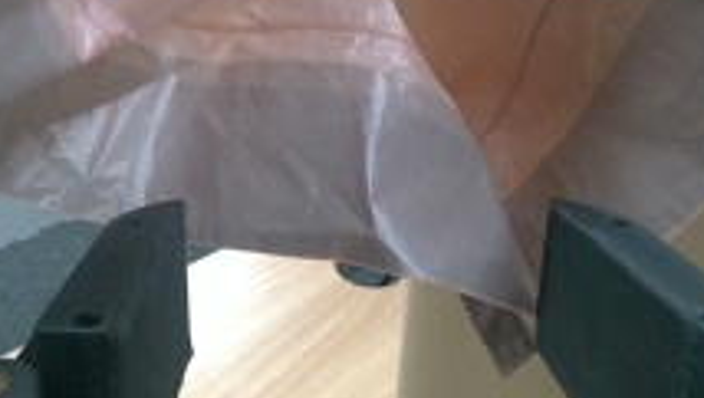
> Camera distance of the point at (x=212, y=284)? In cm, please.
Somewhere near 46.9 cm.
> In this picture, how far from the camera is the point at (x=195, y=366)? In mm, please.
That's 402 mm.
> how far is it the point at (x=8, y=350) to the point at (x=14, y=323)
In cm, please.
Around 6.7 cm.
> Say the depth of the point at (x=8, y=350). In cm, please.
Around 118.6 cm.
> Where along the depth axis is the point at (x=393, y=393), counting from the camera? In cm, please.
Roughly 40.4 cm.
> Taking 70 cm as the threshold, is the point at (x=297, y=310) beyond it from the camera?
no
